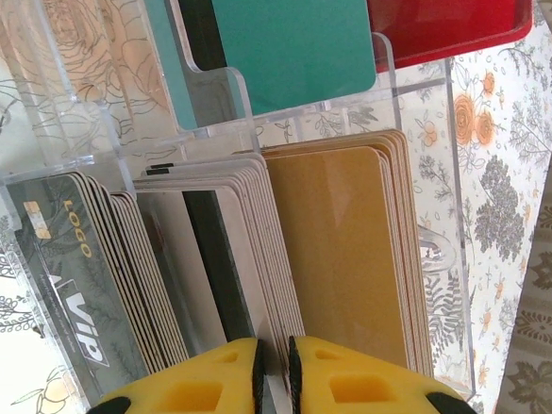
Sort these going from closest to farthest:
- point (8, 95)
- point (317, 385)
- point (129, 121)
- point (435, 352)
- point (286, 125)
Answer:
1. point (317, 385)
2. point (8, 95)
3. point (129, 121)
4. point (286, 125)
5. point (435, 352)

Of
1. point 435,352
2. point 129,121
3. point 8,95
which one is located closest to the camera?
point 8,95

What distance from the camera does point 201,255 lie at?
0.309 feet

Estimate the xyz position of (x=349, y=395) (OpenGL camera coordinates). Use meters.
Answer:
(0.014, -0.037, -0.072)

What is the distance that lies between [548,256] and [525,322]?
0.091 m

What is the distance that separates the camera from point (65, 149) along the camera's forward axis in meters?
0.127

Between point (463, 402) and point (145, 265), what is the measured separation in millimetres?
76

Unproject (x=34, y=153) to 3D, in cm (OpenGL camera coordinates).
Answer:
(-8.1, 1.8, -12.1)

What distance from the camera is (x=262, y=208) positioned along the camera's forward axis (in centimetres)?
8.5

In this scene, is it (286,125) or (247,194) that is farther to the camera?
(286,125)

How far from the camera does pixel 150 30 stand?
0.457 feet

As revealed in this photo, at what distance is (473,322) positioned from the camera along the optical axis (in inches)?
13.40

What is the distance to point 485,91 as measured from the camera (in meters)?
0.320

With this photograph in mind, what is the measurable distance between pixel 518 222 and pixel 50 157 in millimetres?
429

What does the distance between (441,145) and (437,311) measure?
133mm

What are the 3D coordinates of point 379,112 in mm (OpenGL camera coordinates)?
(65, 59, -232)

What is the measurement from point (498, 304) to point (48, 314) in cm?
40.1

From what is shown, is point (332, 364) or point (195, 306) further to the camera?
point (195, 306)

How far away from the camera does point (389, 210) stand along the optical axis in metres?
0.088

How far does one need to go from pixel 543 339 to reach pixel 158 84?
51.7 cm

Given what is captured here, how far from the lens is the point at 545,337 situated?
44.0 centimetres

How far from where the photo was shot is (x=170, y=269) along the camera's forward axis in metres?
0.106

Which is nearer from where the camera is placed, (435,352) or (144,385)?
(144,385)
